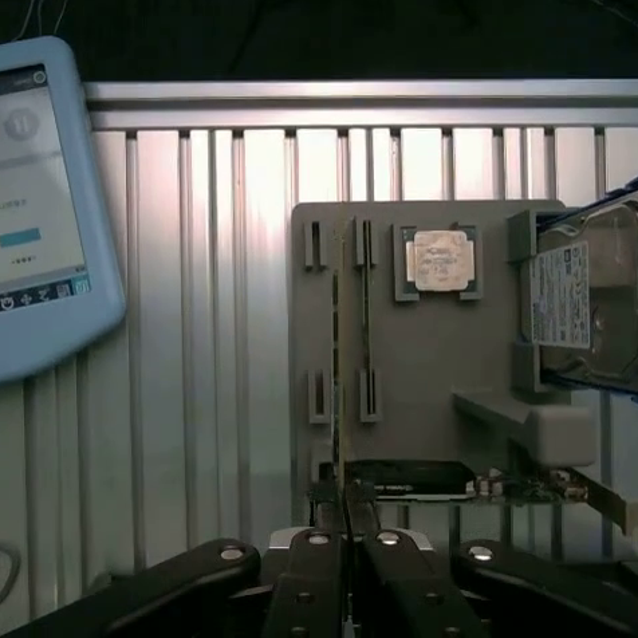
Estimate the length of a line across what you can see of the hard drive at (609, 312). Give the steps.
Real size ≈ 10.3 cm
Edge pixels: (603, 201), (614, 390)
Apparent size = √((614 − 603)² + (390 − 201)²) = 189 px
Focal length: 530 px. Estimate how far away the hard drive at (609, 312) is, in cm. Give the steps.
Distance = focal length × real size ÷ apparent size = 530 × 10.3 ÷ 189 = 28.9 cm
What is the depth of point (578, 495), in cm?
31.8
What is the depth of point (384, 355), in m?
0.390
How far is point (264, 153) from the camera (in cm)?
39.9
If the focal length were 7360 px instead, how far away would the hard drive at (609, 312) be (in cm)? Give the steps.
Distance = focal length × real size ÷ apparent size = 7360 × 10.3 ÷ 189 = 401.1 cm
